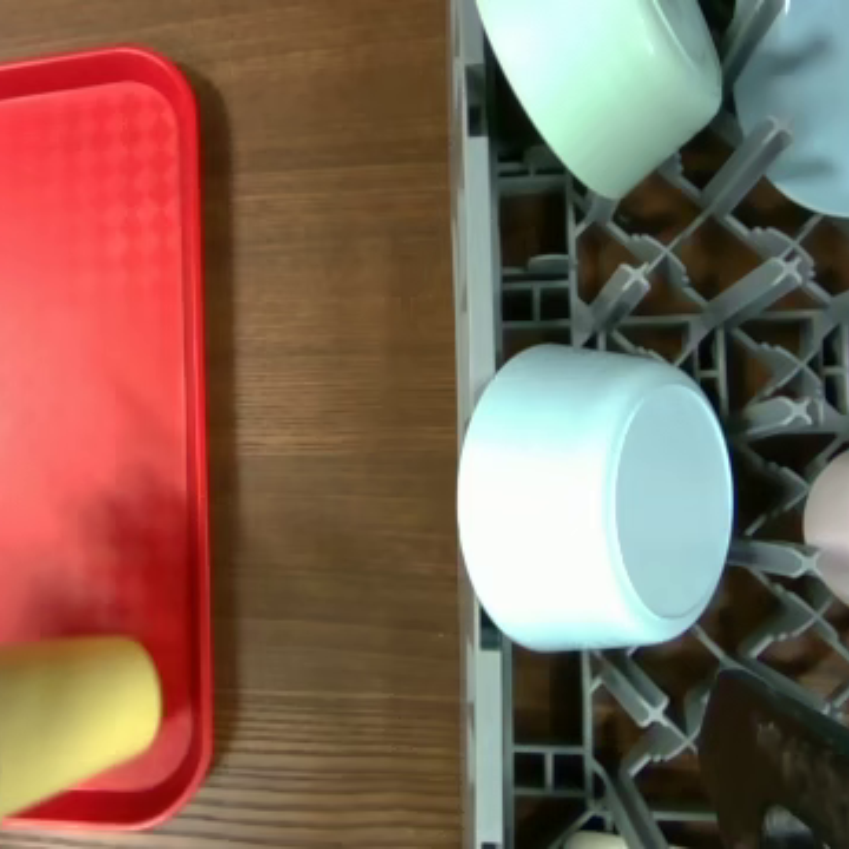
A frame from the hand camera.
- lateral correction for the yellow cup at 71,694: Left.
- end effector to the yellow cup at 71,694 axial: 17.0 centimeters.
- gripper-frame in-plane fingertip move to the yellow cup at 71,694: Left by 11.1 centimeters, then down by 16.5 centimeters.
